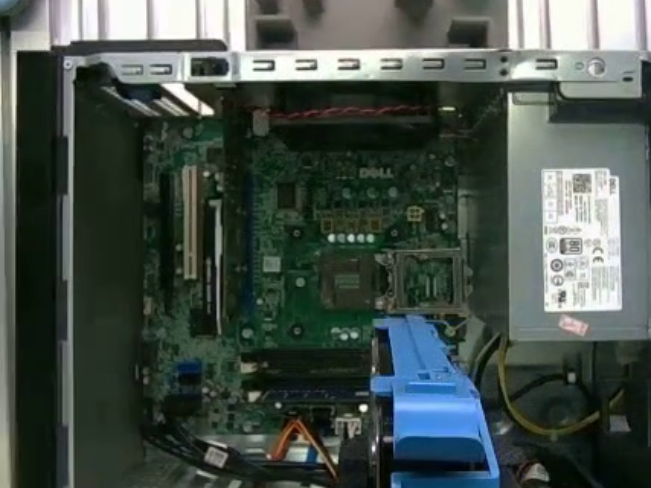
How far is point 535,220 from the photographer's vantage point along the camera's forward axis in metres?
0.318

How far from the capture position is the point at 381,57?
1.017 feet

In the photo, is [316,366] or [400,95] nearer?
[400,95]

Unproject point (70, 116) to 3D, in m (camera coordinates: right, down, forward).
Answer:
(-0.133, -0.067, 0.330)

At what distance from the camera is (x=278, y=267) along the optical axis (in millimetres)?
471

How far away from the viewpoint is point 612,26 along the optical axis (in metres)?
0.470

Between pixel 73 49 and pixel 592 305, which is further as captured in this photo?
pixel 73 49

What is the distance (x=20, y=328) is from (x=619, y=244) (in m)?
0.318

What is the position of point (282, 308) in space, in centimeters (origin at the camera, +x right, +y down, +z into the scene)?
(-3.2, 4.9, 47.1)

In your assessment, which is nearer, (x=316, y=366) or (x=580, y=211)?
(x=580, y=211)

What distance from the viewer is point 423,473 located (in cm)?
12.1

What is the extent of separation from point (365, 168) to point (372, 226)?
46mm

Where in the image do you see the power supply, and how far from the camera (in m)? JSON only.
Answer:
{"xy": [580, 243], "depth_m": 0.316}

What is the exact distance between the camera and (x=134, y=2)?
0.503 metres

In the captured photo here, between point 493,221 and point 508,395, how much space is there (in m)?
0.169

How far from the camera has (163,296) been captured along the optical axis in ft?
1.569

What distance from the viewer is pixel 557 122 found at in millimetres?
318
